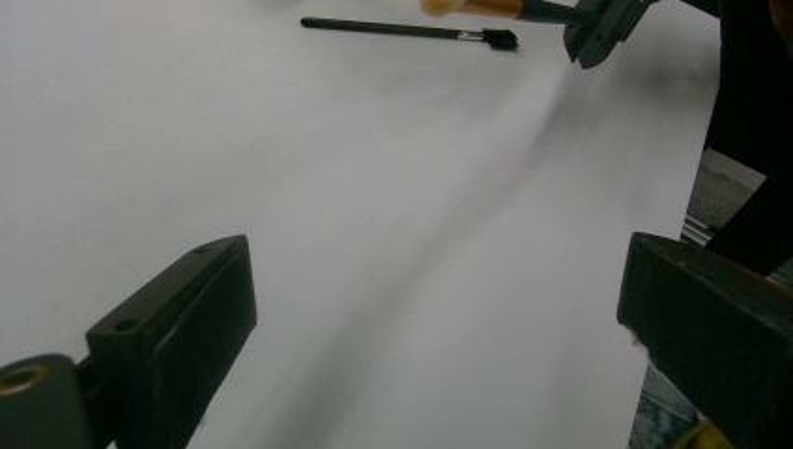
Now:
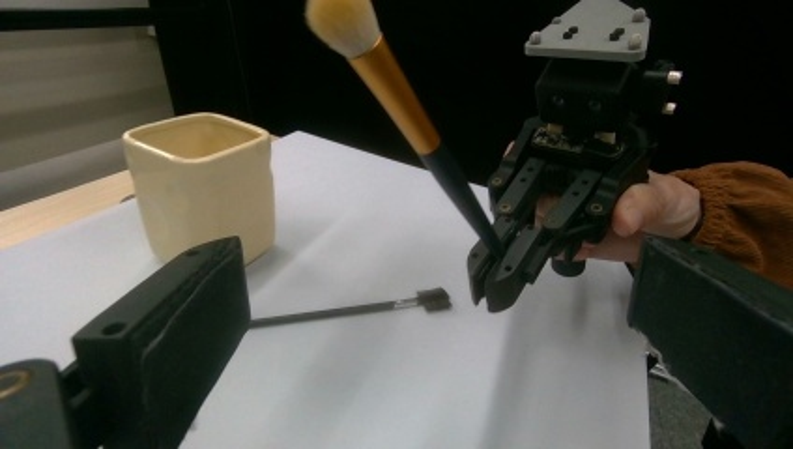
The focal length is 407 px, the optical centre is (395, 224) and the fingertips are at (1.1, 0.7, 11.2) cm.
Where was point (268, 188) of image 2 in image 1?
out of view
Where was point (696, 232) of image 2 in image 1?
out of view
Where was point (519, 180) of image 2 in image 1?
out of view
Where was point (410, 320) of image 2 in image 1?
[473, 55]
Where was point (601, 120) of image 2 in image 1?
out of view
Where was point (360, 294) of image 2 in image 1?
[424, 15]
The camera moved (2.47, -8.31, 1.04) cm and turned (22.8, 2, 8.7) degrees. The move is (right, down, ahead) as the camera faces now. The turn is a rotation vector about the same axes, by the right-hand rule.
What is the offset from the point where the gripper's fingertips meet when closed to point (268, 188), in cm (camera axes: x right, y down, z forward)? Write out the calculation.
Match in image 1: out of view, so can't triangulate
Depth by eye ~ 33.0 cm
Right of the camera = (x - centre x) * depth / focal length = (268 - 395) * 33.0 / 407 = -10.3 cm
Down from the camera = (y - centre y) * depth / focal length = (188 - 224) * 33.0 / 407 = -2.9 cm
Offset = (right, down, depth) - fingertips = (-10.3, -2.9, 33.0) - (1.1, 0.7, 11.2) = (-11.4, -3.6, 21.8) cm
If I closed now, would that point be between the fingertips? no
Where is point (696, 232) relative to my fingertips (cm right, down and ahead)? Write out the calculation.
Match in image 1: out of view, so can't triangulate
Depth by eye ~ 26.1 cm
Right of the camera ~ 19.6 cm
Down from the camera ~ 0.6 cm
Offset = (right, down, depth) - fingertips = (19.6, 0.6, 26.1) - (1.1, 0.7, 11.2) = (18.5, -0.1, 14.9) cm
If I closed now, would that point be between the fingertips? no
